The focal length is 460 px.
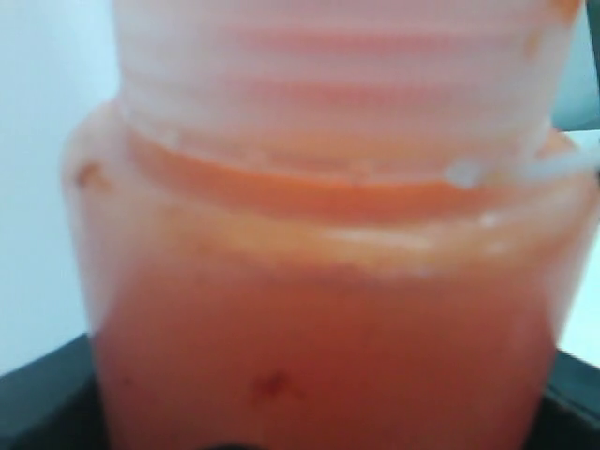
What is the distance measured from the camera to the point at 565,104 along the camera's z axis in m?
0.76

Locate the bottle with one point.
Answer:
(319, 310)
